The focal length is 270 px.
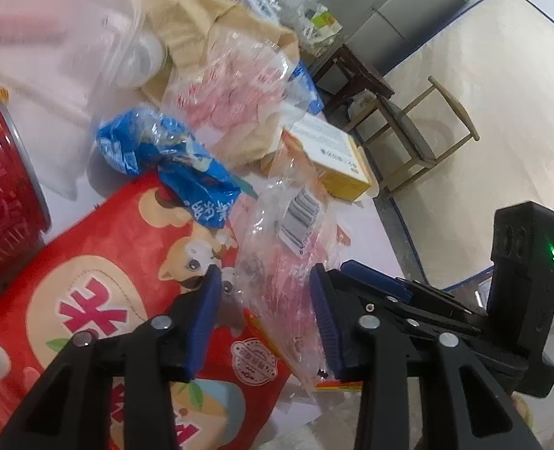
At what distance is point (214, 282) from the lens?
10.4cm

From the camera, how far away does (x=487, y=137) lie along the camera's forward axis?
1156mm

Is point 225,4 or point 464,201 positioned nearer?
point 225,4

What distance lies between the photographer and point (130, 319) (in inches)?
3.70

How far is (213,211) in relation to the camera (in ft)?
0.440

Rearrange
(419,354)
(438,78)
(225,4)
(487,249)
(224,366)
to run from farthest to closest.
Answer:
(438,78) > (487,249) > (225,4) > (224,366) > (419,354)

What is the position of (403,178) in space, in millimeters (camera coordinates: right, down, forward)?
(776, -271, 1523)

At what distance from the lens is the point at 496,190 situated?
1131 mm

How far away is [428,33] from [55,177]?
7.262 feet

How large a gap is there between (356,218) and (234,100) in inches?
6.74

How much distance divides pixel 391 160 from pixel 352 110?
0.452 m

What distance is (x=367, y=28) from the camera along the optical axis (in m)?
1.379

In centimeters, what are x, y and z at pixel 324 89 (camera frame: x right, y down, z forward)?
(35.4, -97.7, 178.1)

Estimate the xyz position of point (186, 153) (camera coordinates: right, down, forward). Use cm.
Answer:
(-4.4, -3.5, 12.4)

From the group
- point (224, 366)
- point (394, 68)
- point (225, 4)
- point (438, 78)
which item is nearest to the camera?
point (224, 366)

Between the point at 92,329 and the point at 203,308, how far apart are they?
48 millimetres

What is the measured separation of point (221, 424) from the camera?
99 millimetres

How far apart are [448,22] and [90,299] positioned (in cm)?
227.0

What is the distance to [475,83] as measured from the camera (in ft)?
3.862

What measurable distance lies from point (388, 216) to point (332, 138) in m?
1.373

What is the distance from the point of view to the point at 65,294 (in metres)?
0.080

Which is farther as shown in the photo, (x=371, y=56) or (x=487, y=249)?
(x=371, y=56)

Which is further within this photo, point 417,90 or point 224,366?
point 417,90
